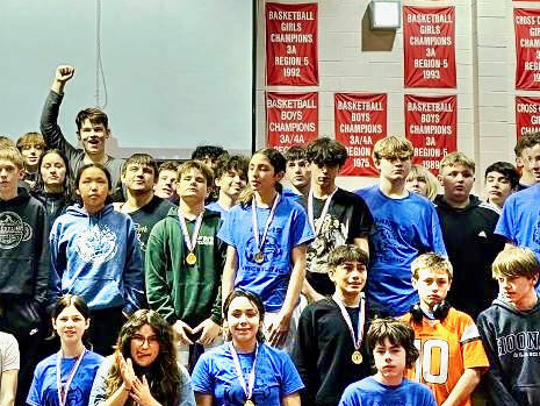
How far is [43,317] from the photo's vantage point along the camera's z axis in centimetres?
611

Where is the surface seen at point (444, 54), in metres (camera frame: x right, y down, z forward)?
(1.94, -1.68, 13.44)

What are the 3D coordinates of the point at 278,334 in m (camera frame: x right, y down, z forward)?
(0.03, 0.67, 5.89)

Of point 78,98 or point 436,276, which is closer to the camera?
point 436,276

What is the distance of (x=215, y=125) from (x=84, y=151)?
15.4 feet

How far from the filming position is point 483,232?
6918 mm

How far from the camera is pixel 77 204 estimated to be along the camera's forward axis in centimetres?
648

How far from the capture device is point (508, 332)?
5.76 m

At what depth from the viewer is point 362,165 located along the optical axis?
12855 millimetres

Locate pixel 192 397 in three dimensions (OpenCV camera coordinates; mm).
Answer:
(-376, 927, 5466)

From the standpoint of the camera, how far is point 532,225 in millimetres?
6347

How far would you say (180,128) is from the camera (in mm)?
12114

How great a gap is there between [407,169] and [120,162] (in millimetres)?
5747

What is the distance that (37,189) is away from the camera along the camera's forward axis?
7.09m

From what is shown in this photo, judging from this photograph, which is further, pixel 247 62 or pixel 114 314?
pixel 247 62

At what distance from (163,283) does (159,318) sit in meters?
0.63

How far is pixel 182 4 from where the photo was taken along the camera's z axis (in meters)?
12.3

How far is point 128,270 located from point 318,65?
7.38 m

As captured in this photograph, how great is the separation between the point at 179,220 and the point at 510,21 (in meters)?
8.47

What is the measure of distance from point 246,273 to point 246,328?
2.23ft

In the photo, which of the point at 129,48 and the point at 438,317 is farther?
the point at 129,48
